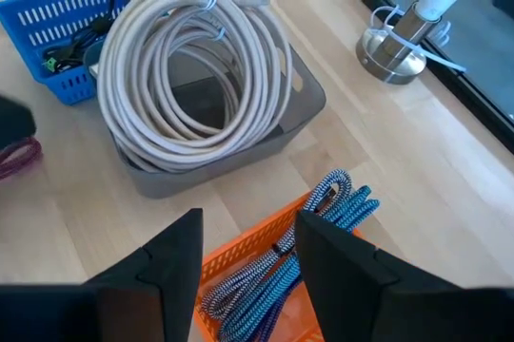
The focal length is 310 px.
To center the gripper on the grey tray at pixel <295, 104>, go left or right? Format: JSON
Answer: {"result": "right"}
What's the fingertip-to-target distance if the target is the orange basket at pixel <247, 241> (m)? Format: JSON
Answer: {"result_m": 0.153}
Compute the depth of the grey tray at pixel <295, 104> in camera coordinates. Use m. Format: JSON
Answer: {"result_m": 0.353}
